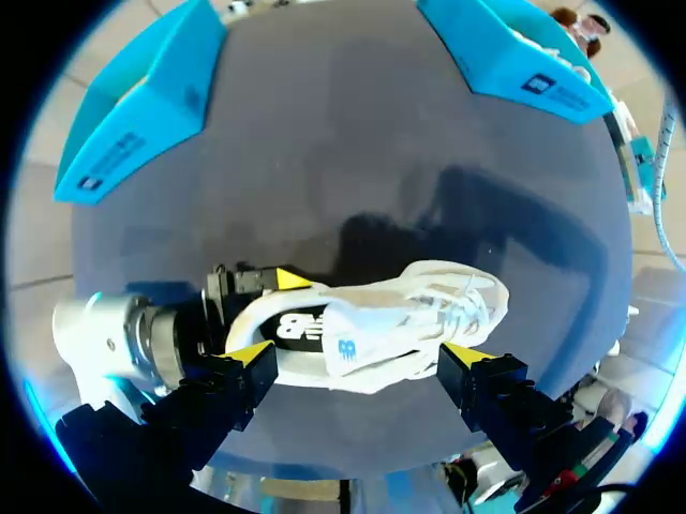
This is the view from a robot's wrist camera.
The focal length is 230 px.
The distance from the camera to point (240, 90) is 22.6 cm.
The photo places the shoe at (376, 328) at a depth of 16.3 cm.
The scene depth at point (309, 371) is 18.2 cm.
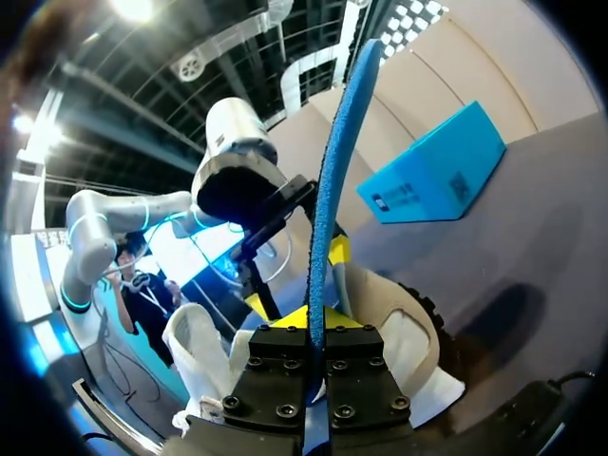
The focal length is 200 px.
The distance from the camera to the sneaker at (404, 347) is 8.7 cm.
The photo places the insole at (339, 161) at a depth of 7.3 cm.
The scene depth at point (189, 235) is 57.6 cm.
